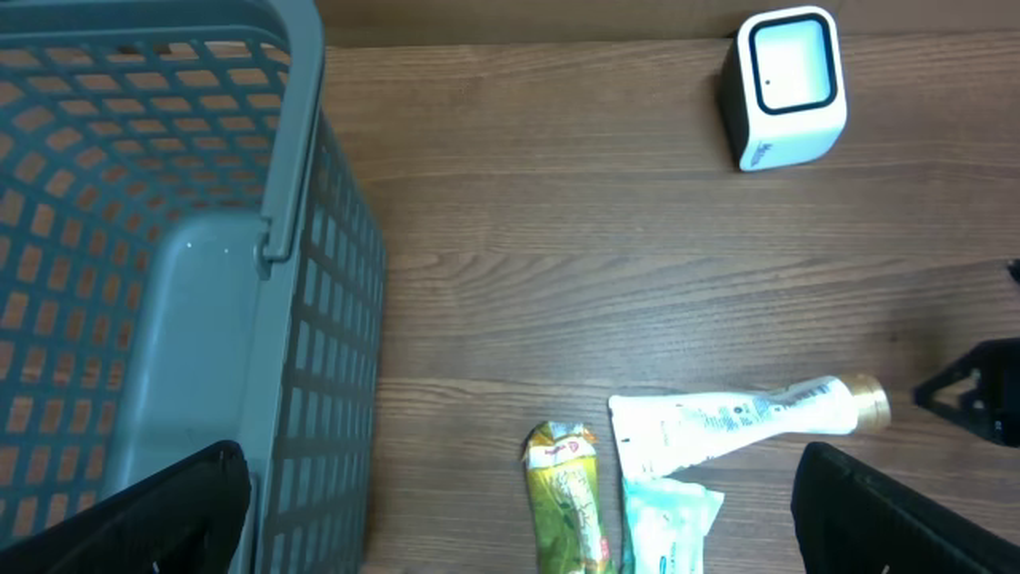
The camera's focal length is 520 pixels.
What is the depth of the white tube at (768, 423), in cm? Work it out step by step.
Physical span ≈ 22.6 cm
Edges: (615, 438), (888, 413)
Span in the image = √((888 - 615)² + (438 - 413)²) = 274 px
Depth = focal length × physical span / span in the image = 520 × 22.6 / 274 = 42.9 cm
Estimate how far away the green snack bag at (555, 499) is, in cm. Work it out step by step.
Physical span ≈ 5.7 cm
Edges: (532, 503), (597, 494)
Span in the image = √((597 - 532)² + (503 - 494)²) = 66 px
Depth = focal length × physical span / span in the image = 520 × 5.7 / 66 = 44.9 cm
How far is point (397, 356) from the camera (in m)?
0.494
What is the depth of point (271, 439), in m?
0.210
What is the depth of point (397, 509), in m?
0.456
